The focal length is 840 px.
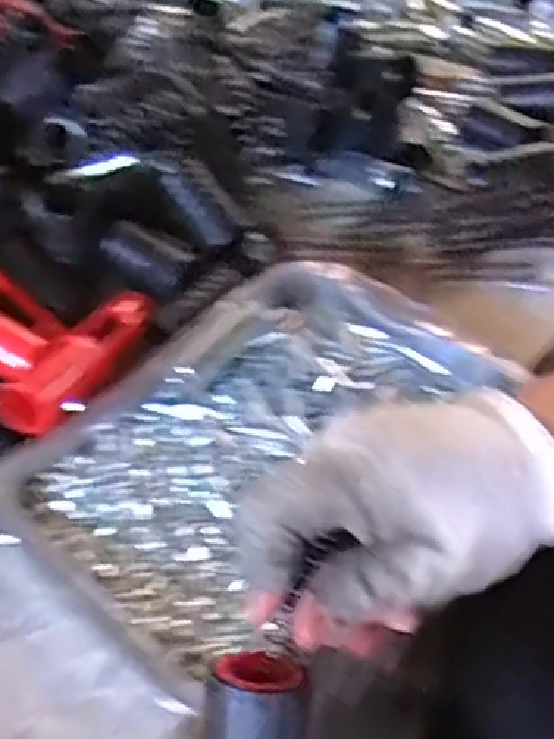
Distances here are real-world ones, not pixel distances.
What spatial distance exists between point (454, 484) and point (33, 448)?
0.253m

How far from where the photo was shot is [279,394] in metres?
0.470

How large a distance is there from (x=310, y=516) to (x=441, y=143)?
465mm

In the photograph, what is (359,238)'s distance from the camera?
58.6 cm

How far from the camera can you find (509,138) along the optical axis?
0.636m

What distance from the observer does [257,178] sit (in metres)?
0.619

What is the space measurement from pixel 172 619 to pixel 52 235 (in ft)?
0.913

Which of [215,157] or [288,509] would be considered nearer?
[288,509]

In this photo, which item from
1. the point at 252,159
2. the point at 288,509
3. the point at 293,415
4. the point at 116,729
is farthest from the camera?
the point at 252,159

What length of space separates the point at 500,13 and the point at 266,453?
21.50 inches

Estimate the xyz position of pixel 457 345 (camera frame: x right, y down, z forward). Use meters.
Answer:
(0.100, -0.013, 0.474)

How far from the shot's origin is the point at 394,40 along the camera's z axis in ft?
2.527

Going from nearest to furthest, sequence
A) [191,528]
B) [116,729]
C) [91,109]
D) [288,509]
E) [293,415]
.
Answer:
[288,509], [116,729], [191,528], [293,415], [91,109]

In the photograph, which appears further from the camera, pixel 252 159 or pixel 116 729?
pixel 252 159

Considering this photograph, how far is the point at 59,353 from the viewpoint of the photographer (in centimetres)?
46.8

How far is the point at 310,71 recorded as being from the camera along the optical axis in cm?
63.0

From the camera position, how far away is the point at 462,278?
0.560 metres

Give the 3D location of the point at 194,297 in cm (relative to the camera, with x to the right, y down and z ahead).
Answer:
(-5.1, -4.4, 51.4)

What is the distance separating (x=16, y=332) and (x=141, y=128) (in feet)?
0.583

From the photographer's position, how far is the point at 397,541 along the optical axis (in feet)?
0.886

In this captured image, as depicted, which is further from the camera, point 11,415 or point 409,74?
point 409,74

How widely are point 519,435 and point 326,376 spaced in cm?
20.3

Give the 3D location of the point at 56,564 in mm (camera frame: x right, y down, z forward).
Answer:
(-102, 91, 385)
